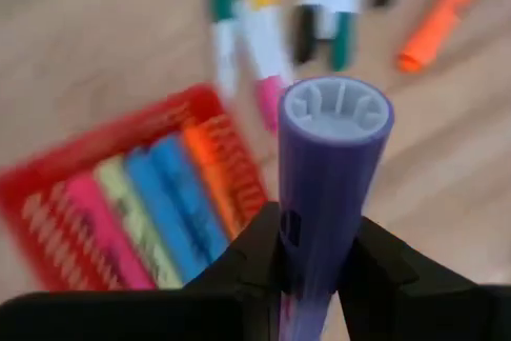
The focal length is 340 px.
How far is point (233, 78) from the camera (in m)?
0.225
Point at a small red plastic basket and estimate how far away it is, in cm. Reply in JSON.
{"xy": [59, 253], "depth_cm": 18.0}
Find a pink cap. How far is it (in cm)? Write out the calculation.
Position in the image: (269, 86)
Edges: (266, 127), (271, 75)
Apparent size = √((271 - 266)² + (127 - 75)²) = 52 px
Physical size ≈ 3.5 cm
Distance from the camera = focal length × physical size / apparent size = 340 × 3.5 / 52 = 22.9 cm
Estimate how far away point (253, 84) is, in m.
0.230
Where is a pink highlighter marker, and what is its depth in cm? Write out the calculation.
Position in the image: (84, 193)
Edges: (97, 242), (120, 228)
Apparent size = √((120 - 97)² + (242 - 228)²) = 27 px
Physical size ≈ 1.5 cm
Distance from the camera = focal length × physical size / apparent size = 340 × 1.5 / 27 = 18.9 cm
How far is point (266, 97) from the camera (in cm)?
22.9
